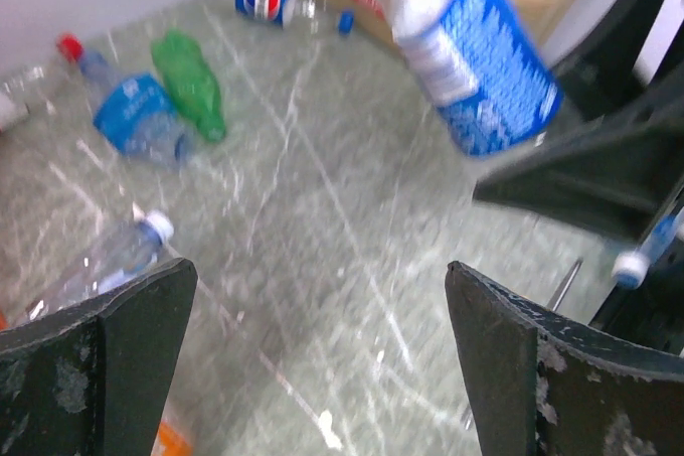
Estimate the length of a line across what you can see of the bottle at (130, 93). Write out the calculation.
Actual span: about 8.7 cm
Endpoints: (95, 126), (150, 75)
Span in pixels = sqrt((150 - 95)^2 + (126 - 75)^2) = 75 px
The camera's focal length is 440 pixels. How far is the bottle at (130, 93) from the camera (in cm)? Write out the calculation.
Depth = focal length * actual span / span in pixels = 440 * 8.7 / 75 = 51.0 cm
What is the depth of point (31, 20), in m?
0.531
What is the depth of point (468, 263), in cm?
48.8
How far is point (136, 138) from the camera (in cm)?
47.2
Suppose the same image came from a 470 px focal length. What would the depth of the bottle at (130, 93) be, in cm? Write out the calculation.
Depth = focal length * actual span / span in pixels = 470 * 8.7 / 75 = 54.5 cm
